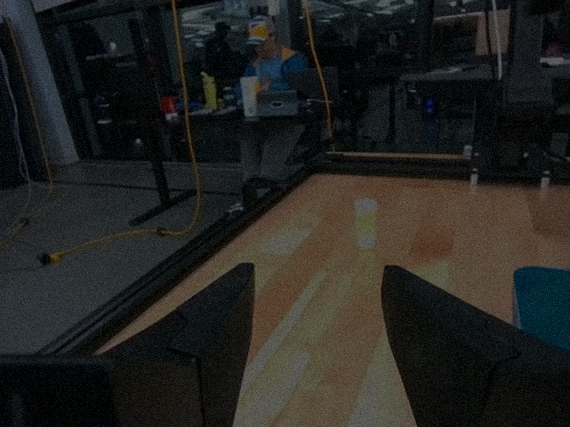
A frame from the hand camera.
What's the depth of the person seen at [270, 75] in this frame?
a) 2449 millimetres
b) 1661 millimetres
a) 2449 millimetres
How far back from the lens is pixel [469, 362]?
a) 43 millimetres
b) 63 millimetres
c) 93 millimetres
b) 63 millimetres
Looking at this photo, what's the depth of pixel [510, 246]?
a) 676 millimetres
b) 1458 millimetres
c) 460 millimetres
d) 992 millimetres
c) 460 millimetres
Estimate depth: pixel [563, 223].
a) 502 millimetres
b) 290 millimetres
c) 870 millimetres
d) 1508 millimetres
a) 502 millimetres
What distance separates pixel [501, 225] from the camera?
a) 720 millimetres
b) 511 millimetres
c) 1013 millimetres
b) 511 millimetres
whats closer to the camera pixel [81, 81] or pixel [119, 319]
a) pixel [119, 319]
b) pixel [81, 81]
a) pixel [119, 319]
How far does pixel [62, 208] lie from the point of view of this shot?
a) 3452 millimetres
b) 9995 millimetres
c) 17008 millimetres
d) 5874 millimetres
a) 3452 millimetres
